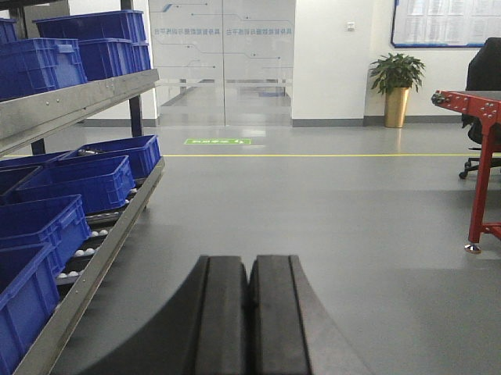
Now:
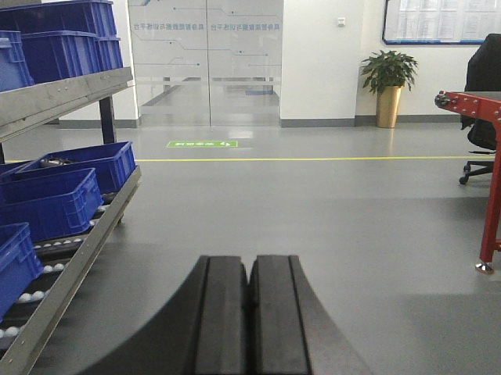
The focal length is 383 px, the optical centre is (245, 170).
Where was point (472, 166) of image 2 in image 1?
[472, 162]
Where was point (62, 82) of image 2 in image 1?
[109, 80]
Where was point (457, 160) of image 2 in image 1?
[459, 157]
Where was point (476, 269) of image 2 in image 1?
[464, 250]
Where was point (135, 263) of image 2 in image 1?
[161, 240]
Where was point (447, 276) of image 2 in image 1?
[437, 255]
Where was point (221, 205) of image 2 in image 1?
[235, 194]
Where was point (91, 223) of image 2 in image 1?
[126, 201]
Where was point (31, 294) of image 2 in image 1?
[84, 251]
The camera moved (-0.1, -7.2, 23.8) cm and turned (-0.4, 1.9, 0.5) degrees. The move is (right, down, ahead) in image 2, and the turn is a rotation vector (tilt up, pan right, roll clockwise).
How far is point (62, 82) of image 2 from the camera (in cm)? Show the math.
In image 1: (109, 80)
Lens distortion: small
Corrected for the turn = (109, 80) rotated by (0.4, -1.9, -0.5) degrees = (93, 77)
Shift in x = 93 - 62 = 31 px
Pixels from centre = 93 - 245 = -152 px
Depth = (focal length × move right - pixels from centre × move ahead) / shift = (383 × (-0.1) - (-152) × 23.8) / 31 = (-38.3 - (-3617.6)) / 31 = 3579.3 / 31 = 115.5 cm
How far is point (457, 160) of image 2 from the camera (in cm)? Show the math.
In image 1: (459, 157)
Lens distortion: small
Corrected for the turn = (459, 157) rotated by (0.4, -1.9, -0.5) degrees = (443, 153)
Shift in x = 443 - 457 = -14 px
Pixels from centre = 443 - 245 = 198 px
Depth = (focal length × move right - pixels from centre × move ahead) / shift = (383 × (-0.1) - 198 × 23.8) / (-14) = (-38.3 - 4712.4) / (-14) = -4750.7 / (-14) = 339.3 cm
